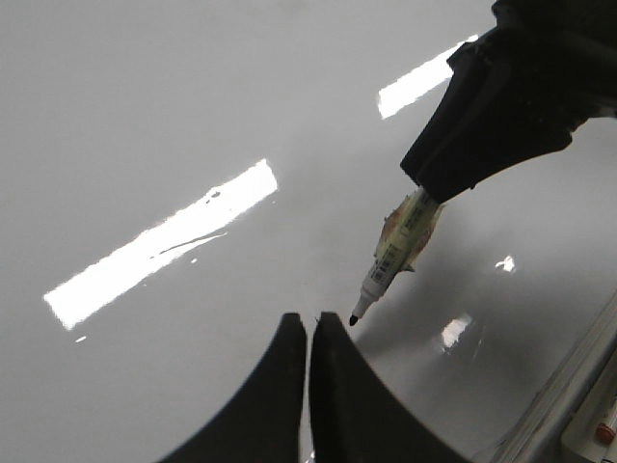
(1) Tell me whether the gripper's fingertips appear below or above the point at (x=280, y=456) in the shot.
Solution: The gripper's fingertips appear above the point at (x=280, y=456) in the shot.
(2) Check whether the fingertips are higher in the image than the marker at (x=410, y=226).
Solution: No.
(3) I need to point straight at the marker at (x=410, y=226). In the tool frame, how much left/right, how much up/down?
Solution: The sideways and vertical offset from the gripper's axis to the marker at (x=410, y=226) is 56 mm right and 24 mm down.
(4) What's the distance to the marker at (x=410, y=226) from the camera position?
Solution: The range from the camera to the marker at (x=410, y=226) is 254 mm.
